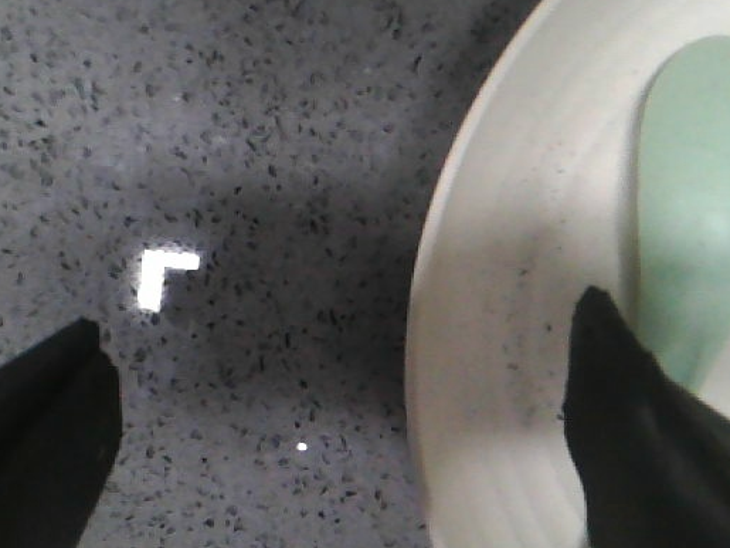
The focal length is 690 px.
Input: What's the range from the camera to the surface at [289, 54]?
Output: It's about 0.158 metres away.
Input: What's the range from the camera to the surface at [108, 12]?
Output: It's about 0.157 metres away.
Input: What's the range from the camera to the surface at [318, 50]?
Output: It's about 0.158 metres away.
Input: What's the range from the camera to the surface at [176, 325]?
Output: It's about 0.167 metres away.
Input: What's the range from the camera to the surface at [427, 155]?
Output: It's about 0.162 metres away.
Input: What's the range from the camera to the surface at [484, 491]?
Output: It's about 0.159 metres away.
